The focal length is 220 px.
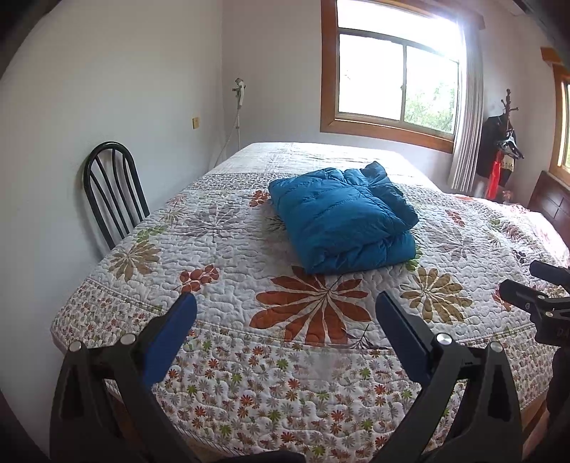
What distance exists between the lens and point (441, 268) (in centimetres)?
35.5

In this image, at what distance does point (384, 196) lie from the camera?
0.378 metres

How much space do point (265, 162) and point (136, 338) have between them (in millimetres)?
960

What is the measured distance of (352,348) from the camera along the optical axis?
0.797 feet

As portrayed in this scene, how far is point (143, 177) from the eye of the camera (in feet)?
3.512

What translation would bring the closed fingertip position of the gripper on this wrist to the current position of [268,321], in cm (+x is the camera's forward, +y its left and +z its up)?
(15.3, 2.4, -8.4)

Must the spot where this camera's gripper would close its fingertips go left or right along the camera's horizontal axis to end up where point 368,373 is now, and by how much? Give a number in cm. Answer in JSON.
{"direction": "right", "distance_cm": 9.8}

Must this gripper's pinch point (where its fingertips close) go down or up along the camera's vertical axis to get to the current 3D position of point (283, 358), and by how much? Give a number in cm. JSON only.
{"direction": "down", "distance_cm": 11.5}

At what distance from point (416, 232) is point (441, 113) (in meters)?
2.189

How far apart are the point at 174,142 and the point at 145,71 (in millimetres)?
585

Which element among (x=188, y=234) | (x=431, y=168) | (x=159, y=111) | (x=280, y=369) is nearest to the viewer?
(x=280, y=369)

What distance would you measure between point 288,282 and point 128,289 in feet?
0.983

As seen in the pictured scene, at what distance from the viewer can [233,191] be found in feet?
2.188

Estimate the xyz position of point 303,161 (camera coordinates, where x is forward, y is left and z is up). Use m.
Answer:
(0.954, -0.077, 0.330)

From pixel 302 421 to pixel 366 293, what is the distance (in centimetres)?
21.4

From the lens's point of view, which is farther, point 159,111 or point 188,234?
point 159,111

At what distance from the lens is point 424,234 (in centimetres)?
45.2

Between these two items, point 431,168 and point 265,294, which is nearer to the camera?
point 265,294

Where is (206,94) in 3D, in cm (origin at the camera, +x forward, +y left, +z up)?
(155.1, 70.0, 122.9)

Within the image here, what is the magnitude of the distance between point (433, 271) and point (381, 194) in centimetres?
18.3

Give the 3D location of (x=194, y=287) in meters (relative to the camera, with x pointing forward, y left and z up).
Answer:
(0.337, 0.153, -0.090)

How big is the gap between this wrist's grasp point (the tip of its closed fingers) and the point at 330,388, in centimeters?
16.1

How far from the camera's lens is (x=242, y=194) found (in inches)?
24.82

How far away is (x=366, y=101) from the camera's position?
70.04 inches

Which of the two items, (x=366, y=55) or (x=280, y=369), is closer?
(x=280, y=369)

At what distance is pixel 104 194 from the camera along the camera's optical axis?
2.469 ft

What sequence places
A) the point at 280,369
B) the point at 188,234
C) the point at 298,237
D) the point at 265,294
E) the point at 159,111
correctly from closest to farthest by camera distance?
the point at 280,369, the point at 265,294, the point at 298,237, the point at 188,234, the point at 159,111
